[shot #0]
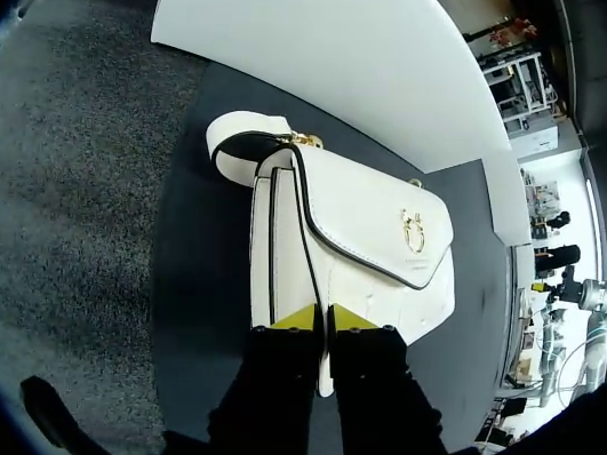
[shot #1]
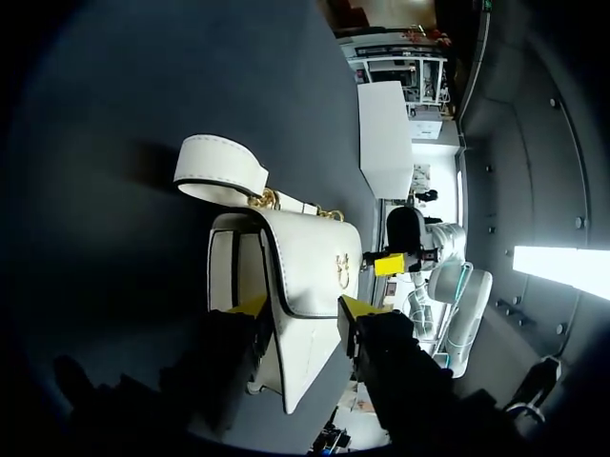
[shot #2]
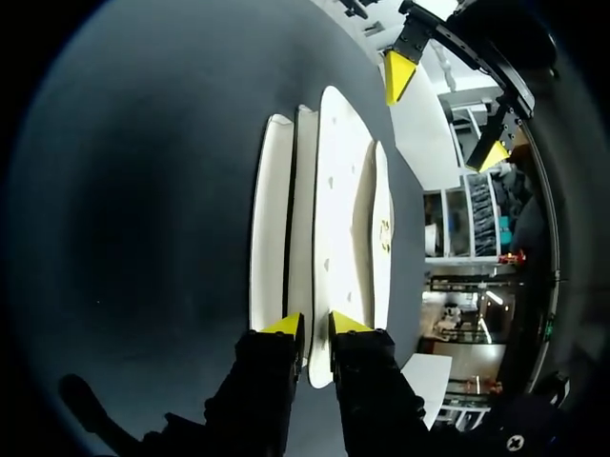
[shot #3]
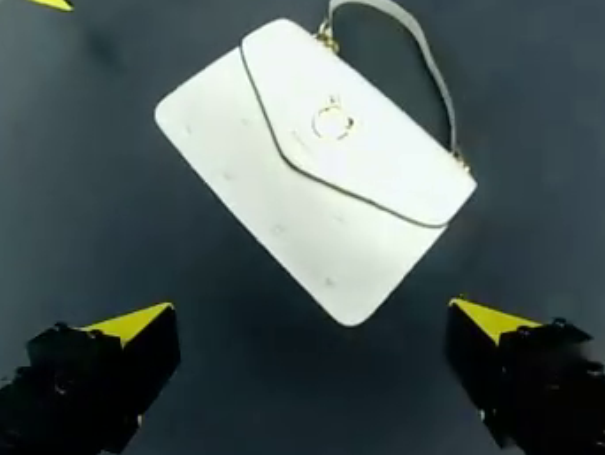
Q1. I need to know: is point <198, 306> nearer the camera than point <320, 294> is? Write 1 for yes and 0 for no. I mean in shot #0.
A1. 0

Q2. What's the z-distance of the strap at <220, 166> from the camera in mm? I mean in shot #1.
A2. around 81 millimeters

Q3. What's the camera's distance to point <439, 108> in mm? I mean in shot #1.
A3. around 3126 millimeters

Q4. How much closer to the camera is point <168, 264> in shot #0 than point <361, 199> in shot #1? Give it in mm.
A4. 428 millimeters

